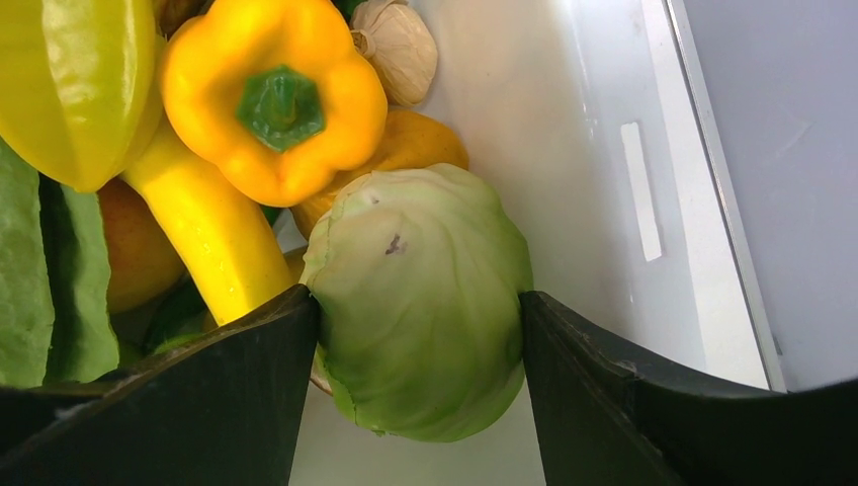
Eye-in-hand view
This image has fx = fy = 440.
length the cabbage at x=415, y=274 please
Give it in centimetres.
Around 8.8 cm.
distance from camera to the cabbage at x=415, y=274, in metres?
Around 0.125 m.
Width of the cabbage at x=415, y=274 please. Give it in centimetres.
Around 6.2 cm.
